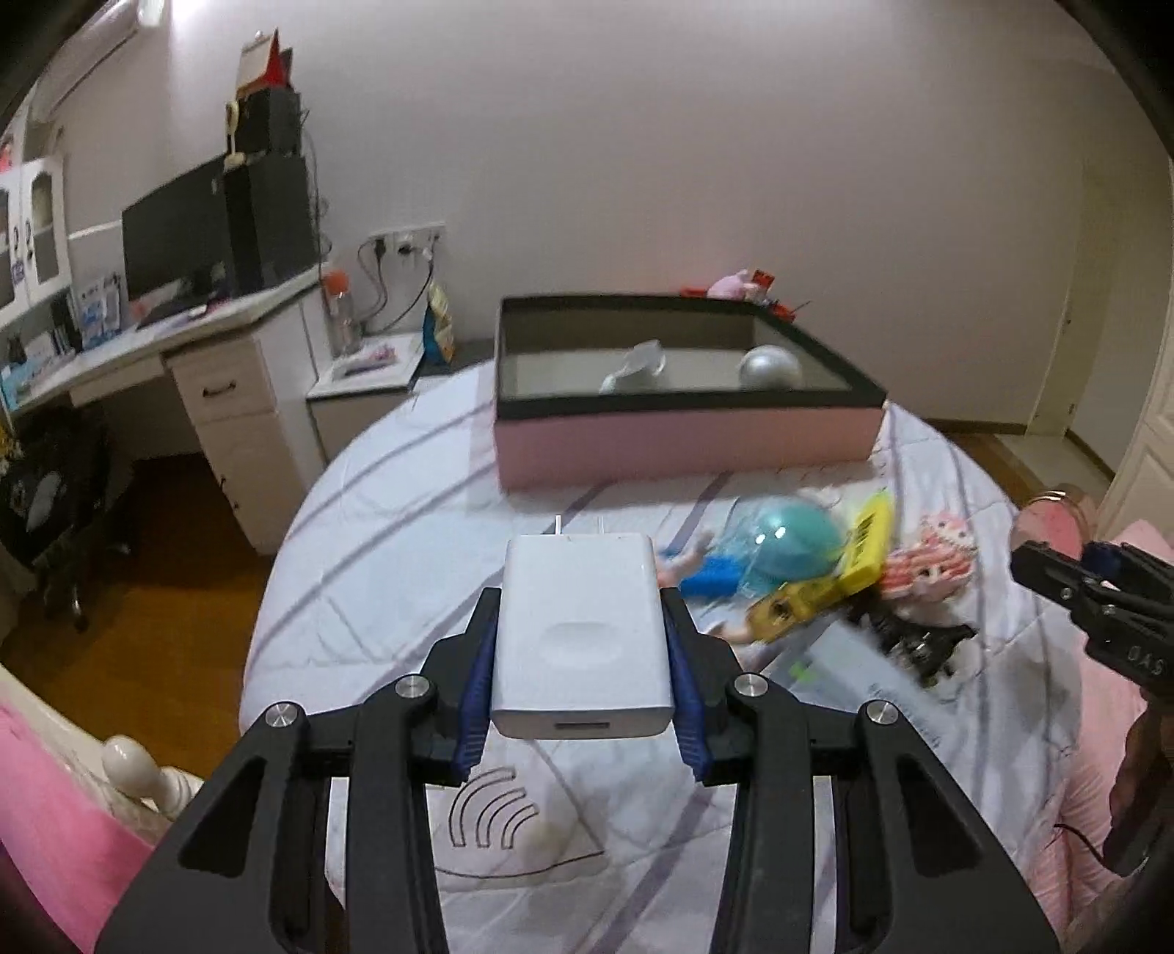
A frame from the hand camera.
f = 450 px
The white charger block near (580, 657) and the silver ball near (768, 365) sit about 25.3cm from each other.
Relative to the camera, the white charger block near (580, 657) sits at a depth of 9.0cm.
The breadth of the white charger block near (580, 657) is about 3.7cm.
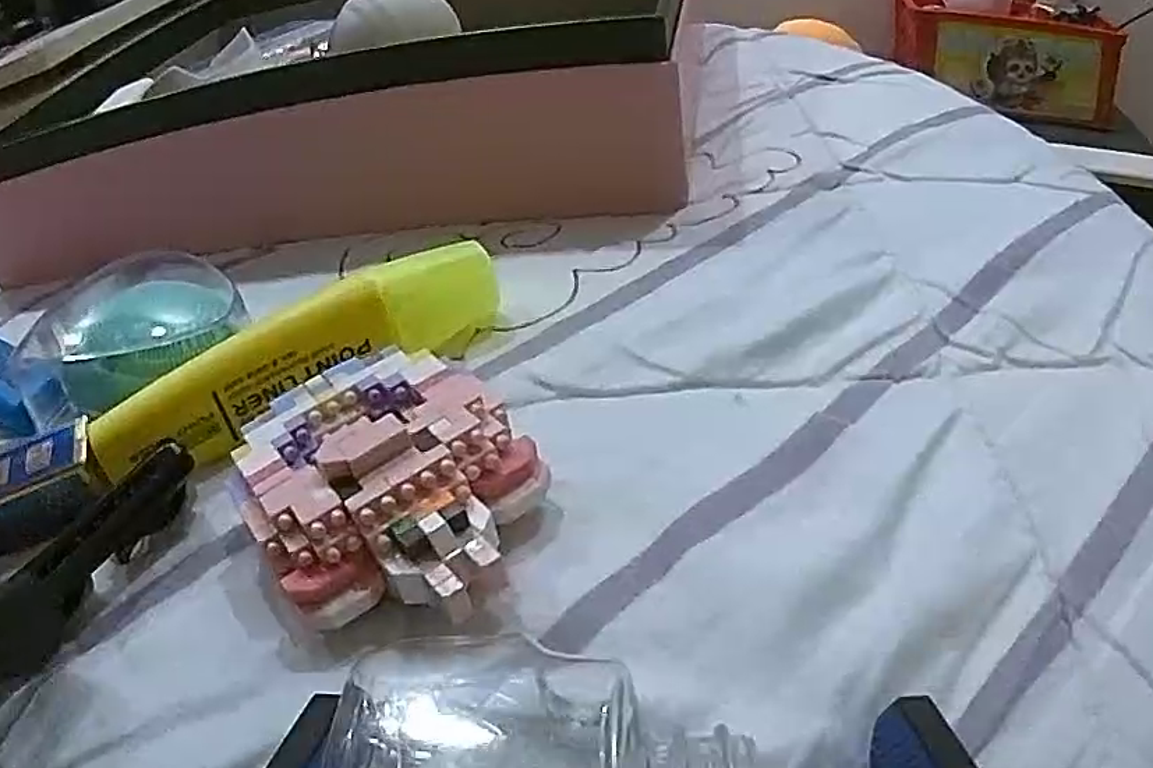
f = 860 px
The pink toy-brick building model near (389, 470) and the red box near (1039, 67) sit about 122.6cm from each other.
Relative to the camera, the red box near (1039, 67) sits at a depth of 100.2cm.
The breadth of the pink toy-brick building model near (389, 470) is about 4.8cm.
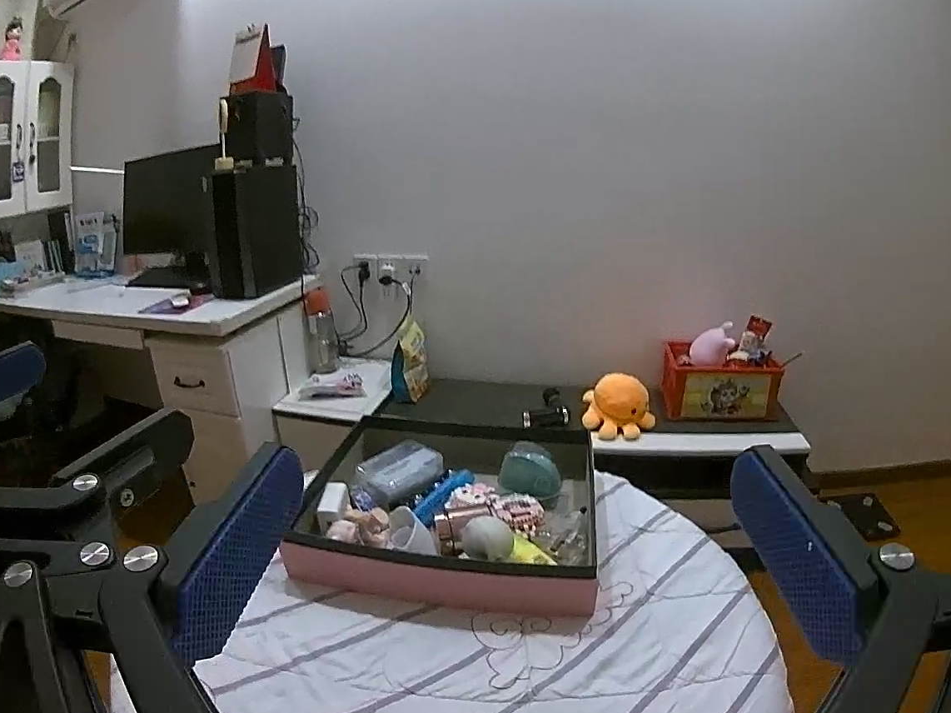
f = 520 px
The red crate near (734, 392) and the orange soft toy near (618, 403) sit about 34.4cm from each other.
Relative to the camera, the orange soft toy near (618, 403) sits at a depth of 127.1cm.
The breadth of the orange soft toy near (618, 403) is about 15.8cm.
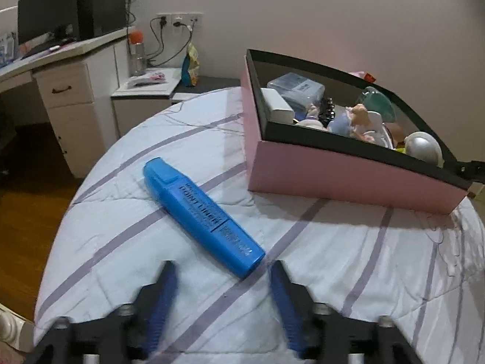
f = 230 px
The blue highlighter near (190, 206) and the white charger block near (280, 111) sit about 11.5cm from each other.
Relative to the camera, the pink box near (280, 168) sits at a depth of 15.2cm.
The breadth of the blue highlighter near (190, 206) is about 2.4cm.
